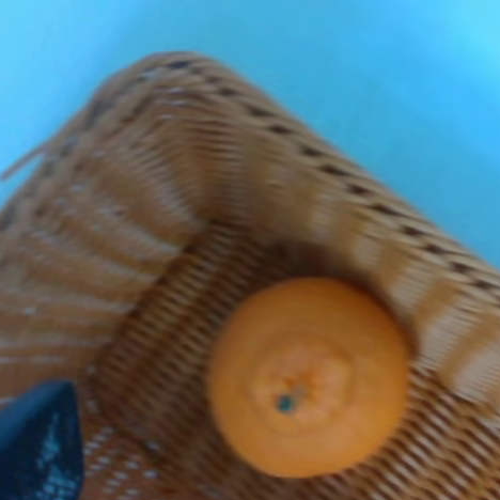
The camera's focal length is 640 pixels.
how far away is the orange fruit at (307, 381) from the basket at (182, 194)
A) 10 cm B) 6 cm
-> A
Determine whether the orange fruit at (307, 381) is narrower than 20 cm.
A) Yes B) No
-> A
